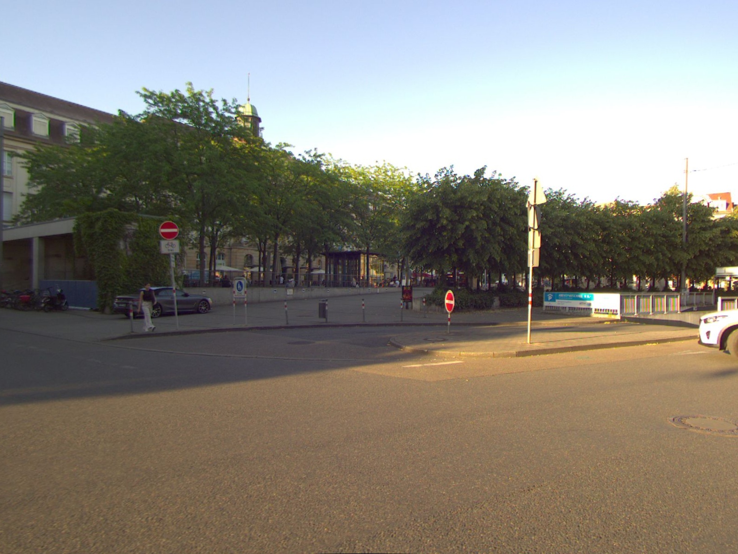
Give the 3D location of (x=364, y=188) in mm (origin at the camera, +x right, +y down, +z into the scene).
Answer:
(-429, -8218, 43763)

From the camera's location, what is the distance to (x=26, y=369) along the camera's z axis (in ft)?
26.3

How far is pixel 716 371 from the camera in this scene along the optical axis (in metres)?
8.06

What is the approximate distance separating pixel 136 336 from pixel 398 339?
8224 millimetres

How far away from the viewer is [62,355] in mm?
9855

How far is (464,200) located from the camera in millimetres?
22817

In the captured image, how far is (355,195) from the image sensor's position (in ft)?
140

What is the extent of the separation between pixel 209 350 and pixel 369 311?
11719mm

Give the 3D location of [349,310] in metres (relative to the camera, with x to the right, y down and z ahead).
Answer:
(-1.00, 1.62, 23.29)

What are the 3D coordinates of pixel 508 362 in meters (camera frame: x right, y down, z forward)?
(2.82, 1.66, 9.21)

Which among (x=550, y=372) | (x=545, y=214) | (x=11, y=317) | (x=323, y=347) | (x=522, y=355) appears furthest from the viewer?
(x=545, y=214)

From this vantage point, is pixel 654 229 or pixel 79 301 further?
pixel 654 229

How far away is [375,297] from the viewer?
32796mm

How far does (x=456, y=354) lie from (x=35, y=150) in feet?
144

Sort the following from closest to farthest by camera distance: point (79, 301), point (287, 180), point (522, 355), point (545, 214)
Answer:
point (522, 355) → point (79, 301) → point (545, 214) → point (287, 180)

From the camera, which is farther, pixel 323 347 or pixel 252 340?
pixel 252 340

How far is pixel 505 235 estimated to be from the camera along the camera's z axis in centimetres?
2579

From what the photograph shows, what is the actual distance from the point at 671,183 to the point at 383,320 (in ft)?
103

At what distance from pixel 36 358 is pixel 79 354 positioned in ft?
2.57

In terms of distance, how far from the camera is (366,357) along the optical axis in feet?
33.4

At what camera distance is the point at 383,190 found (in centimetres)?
4599

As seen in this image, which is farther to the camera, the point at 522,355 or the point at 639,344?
the point at 639,344

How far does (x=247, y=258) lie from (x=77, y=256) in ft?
157
